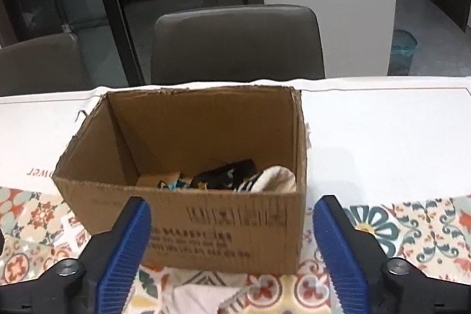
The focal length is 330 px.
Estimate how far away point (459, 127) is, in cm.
45.9
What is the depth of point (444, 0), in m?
2.548
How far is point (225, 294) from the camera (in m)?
0.304
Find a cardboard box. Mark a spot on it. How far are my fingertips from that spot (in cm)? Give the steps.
Where the fingertips would meet: at (234, 206), depth ≈ 12.9 cm
Cardboard box: at (139, 136), depth ≈ 41.4 cm
Forward = object depth - fingertip depth = 41.4 - 12.9 = 28.5 cm
Right of the fingertips ≈ -12.1 cm
Down from the fingertips ≈ -0.9 cm
Distance = √(forward² + right² + down²) = √(28.5² + (-12.1)² + (-0.9)²) = 31.0 cm
